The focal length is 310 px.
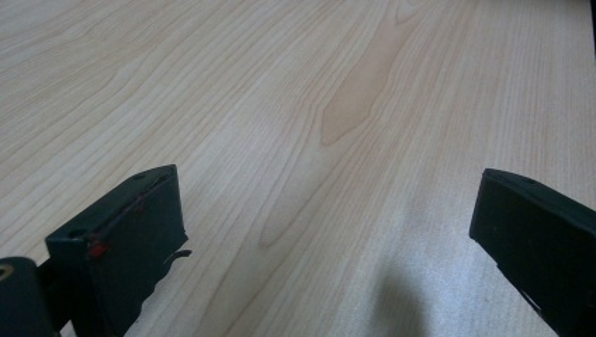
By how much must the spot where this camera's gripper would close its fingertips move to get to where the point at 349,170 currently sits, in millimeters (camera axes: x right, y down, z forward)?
(14, -7, 29)

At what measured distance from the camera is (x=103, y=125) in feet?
0.51

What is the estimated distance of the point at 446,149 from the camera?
15.1cm

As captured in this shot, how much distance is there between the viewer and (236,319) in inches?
4.11

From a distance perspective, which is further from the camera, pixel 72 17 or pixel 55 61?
pixel 72 17

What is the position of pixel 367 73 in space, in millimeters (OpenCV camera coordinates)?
(42, -58, 184)

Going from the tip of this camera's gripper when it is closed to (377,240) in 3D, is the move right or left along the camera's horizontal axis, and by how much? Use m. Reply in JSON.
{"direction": "right", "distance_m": 0.022}

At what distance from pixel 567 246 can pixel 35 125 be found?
0.693 ft

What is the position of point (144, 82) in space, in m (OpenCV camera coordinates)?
(-0.088, -0.050, 0.174)

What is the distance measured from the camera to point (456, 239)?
12.4cm

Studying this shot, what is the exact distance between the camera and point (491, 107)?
0.557 ft

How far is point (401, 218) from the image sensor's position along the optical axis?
12.9 centimetres

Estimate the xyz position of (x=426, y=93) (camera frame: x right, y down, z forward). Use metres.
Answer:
(0.074, -0.044, 0.175)

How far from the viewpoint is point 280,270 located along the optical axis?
11.5 cm

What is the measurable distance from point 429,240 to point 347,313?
1.77 inches

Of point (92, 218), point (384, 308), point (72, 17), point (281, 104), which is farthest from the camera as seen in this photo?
point (72, 17)

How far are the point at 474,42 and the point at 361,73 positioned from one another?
0.294 ft

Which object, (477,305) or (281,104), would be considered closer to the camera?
(477,305)

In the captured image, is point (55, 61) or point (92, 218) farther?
point (55, 61)

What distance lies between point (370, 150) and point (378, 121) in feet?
0.07

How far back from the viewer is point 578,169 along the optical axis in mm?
146

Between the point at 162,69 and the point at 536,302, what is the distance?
0.647ft

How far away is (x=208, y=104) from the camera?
16.5 centimetres

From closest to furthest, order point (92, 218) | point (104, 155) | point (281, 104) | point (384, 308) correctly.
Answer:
1. point (92, 218)
2. point (384, 308)
3. point (104, 155)
4. point (281, 104)

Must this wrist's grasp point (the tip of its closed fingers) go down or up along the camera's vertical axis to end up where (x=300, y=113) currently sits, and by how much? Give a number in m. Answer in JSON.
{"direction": "up", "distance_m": 0.037}

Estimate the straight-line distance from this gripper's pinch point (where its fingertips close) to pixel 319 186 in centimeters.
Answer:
2.3
